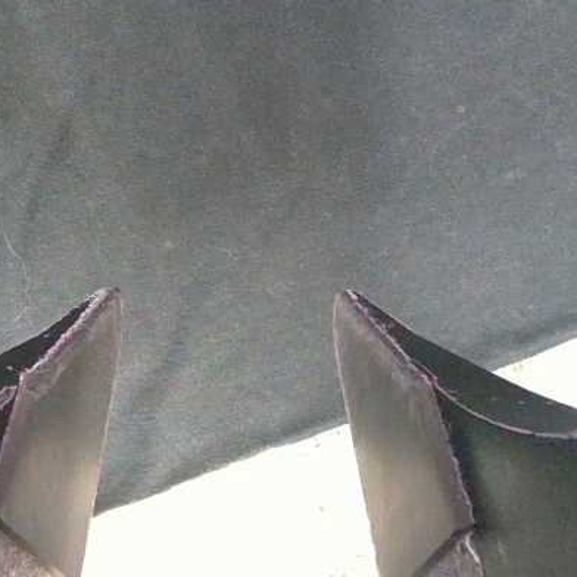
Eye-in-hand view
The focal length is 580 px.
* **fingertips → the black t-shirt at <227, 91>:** 57 mm
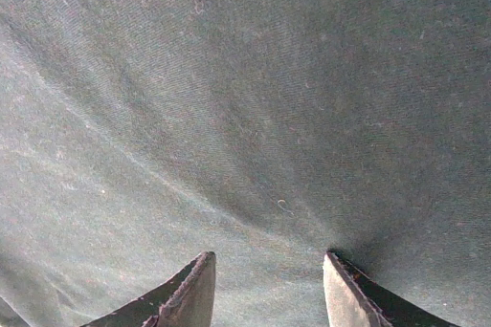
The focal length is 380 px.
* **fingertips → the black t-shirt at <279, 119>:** 59 mm
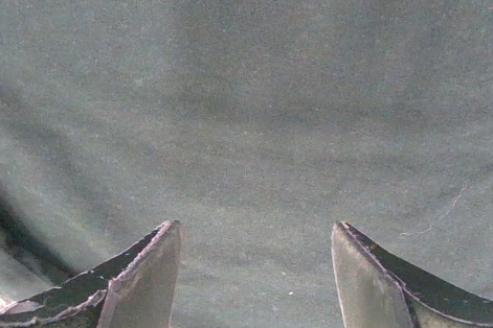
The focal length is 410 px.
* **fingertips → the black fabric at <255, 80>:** 71 mm
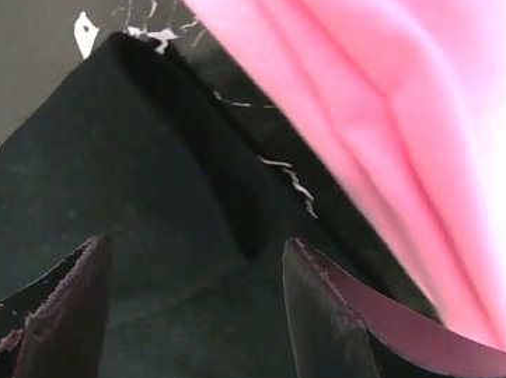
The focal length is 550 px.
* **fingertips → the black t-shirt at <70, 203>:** 50 mm
